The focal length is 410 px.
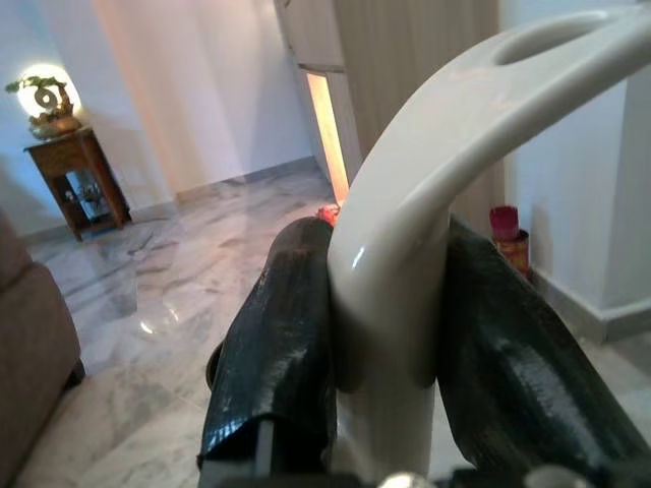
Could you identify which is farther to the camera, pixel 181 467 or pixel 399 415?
pixel 181 467

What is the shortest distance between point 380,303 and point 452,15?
1186mm

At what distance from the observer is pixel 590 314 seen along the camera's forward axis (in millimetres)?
1050

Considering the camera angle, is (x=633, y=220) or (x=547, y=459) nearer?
(x=547, y=459)

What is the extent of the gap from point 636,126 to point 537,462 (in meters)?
1.003

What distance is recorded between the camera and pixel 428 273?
0.062m

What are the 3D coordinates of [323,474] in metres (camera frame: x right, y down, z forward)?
(0.000, 0.046, 0.080)

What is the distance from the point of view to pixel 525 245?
116.9cm

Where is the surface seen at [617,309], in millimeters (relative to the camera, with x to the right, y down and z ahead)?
(730, 177, 1021)

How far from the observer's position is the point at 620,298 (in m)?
1.008

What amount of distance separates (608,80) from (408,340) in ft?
0.220

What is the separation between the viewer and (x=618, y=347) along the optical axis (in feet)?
3.414

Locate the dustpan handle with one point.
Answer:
(407, 234)

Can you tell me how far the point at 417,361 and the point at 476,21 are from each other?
120.9 cm

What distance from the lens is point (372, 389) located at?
0.243 feet

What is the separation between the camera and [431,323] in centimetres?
6.7

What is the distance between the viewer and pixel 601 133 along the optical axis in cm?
89.7
